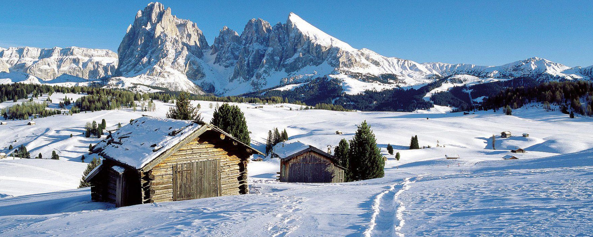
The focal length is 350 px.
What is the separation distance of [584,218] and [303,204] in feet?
26.1

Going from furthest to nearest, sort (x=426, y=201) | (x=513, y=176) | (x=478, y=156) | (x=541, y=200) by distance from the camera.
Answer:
(x=478, y=156), (x=513, y=176), (x=426, y=201), (x=541, y=200)

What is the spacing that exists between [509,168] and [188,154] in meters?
22.4

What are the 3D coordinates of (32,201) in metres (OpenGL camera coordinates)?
(-15.61, -4.89, -20.01)

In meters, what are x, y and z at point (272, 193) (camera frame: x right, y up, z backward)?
(-1.25, -3.84, -17.70)

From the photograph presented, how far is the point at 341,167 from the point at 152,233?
2892 cm

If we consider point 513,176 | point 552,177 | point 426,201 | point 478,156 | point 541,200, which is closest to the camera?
point 541,200

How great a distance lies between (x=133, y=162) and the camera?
1630cm

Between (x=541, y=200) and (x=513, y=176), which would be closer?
(x=541, y=200)

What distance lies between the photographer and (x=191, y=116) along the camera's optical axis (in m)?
38.8

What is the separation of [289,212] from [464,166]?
3426 centimetres

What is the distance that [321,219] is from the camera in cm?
999

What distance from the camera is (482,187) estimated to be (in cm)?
1458

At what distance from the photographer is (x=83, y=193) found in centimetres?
2396

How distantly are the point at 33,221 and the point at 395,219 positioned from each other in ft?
40.1

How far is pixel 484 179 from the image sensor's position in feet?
58.0

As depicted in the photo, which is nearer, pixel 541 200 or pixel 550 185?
pixel 541 200

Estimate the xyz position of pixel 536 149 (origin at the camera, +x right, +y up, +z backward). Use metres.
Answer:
(53.83, -7.04, -79.40)

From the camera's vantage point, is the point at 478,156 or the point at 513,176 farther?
the point at 478,156

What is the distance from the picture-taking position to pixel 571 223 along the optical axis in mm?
7406

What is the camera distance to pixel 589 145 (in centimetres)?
7794

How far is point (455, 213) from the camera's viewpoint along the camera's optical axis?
32.0ft

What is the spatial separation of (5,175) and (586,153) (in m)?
58.8
